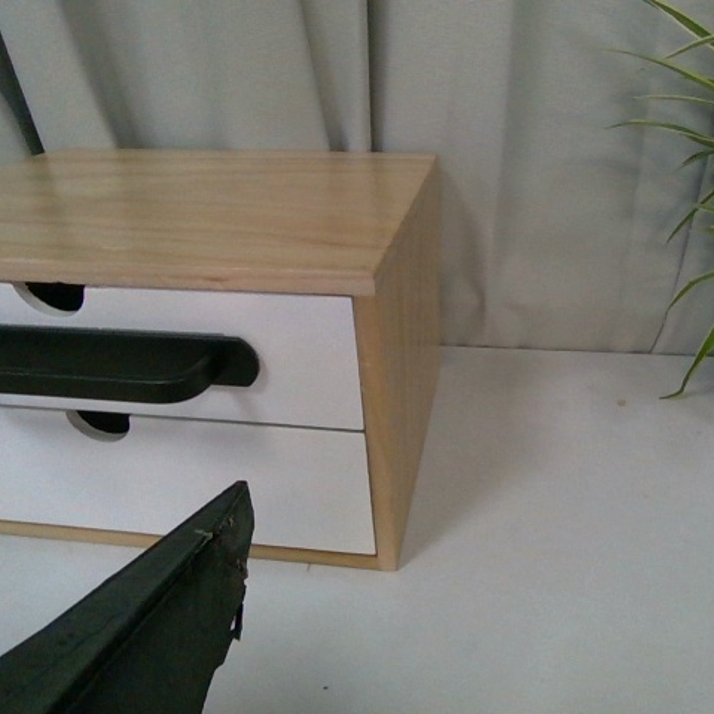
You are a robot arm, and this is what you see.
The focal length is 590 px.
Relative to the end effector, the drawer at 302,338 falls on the left.
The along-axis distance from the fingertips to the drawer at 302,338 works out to 186 millimeters.
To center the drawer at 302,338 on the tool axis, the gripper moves 75 millimeters to the left and 67 millimeters down.
